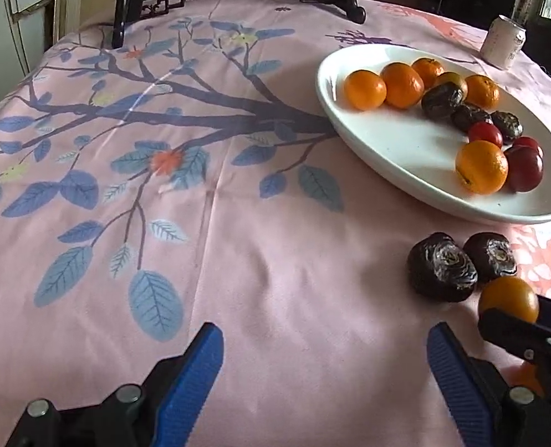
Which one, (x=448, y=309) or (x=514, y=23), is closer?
(x=448, y=309)

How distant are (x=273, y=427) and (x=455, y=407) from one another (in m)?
0.08

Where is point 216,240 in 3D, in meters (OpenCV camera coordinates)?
(-0.034, 0.009, 0.193)

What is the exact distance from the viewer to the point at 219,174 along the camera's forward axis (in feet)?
0.74

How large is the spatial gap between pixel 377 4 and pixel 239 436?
740 millimetres

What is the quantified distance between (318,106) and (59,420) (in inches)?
11.15

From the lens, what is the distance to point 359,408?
0.14 metres

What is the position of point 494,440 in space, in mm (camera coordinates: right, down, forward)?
(48, 50, 53)

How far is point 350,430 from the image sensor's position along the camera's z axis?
0.13 metres

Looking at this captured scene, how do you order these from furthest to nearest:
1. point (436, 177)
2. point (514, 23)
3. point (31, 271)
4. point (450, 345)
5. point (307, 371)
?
point (514, 23), point (436, 177), point (31, 271), point (307, 371), point (450, 345)

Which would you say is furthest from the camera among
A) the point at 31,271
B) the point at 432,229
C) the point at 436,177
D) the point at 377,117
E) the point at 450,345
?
the point at 377,117

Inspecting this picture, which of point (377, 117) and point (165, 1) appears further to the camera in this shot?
point (165, 1)

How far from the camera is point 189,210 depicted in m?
0.21

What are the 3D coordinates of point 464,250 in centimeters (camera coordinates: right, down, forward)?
(11.1, 1.6, 17.9)

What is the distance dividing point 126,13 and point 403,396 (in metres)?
0.52

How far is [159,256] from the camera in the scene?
18.4cm

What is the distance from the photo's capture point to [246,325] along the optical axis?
6.39 inches

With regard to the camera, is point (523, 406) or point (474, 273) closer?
point (523, 406)

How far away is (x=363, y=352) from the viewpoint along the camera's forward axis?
15.7 cm

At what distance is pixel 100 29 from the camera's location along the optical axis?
16.16 inches

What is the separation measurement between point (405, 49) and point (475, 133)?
146mm

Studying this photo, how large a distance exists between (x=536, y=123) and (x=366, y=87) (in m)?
0.20

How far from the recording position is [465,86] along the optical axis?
0.28 metres
